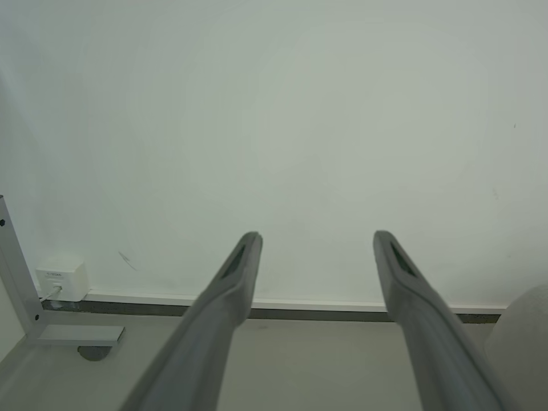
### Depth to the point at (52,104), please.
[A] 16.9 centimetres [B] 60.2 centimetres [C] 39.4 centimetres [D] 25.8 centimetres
B

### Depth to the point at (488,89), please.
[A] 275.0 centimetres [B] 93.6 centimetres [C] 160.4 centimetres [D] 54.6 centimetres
D

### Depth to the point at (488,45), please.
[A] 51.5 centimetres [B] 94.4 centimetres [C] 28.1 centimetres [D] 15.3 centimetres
A

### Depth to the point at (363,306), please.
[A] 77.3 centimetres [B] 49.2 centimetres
A

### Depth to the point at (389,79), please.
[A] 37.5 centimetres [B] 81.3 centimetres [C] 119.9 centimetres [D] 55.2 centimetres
D

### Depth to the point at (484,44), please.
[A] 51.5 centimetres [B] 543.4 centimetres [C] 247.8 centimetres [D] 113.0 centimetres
A

